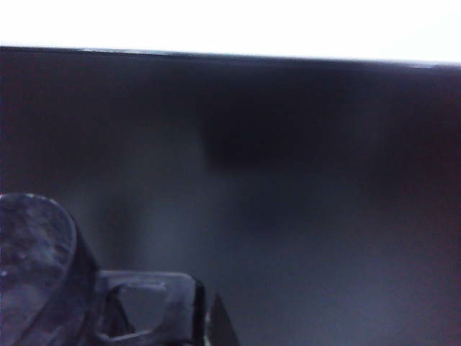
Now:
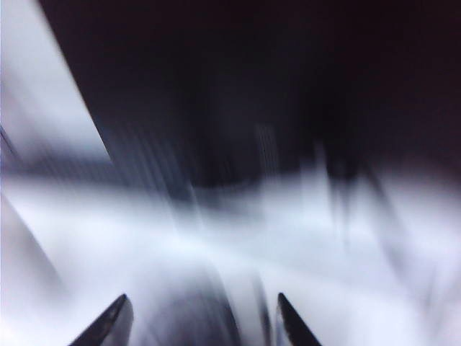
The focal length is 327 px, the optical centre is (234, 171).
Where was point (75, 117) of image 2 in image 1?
out of view
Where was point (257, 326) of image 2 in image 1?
out of view
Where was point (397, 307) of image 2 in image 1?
out of view
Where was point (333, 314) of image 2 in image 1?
out of view
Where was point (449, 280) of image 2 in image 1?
out of view
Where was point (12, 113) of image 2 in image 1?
out of view
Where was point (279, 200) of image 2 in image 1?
out of view
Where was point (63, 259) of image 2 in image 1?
out of view
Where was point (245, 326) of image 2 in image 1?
out of view
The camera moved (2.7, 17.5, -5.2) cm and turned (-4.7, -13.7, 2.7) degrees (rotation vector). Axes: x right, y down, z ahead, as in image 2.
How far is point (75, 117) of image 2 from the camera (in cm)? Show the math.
Same point in image 1: out of view, so can't triangulate
Depth ≈ 64.8 cm
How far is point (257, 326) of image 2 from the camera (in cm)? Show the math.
Same point in image 1: out of view, so can't triangulate
Depth ≈ 35.6 cm
